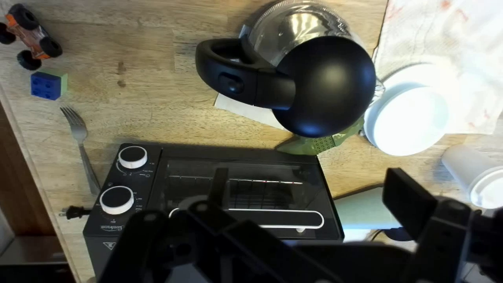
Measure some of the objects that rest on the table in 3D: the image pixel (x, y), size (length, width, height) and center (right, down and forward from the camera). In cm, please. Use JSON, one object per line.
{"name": "blue toy block", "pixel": [43, 85], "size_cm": [3.4, 3.3, 4.1], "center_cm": [-30.6, -9.0, 44.5]}

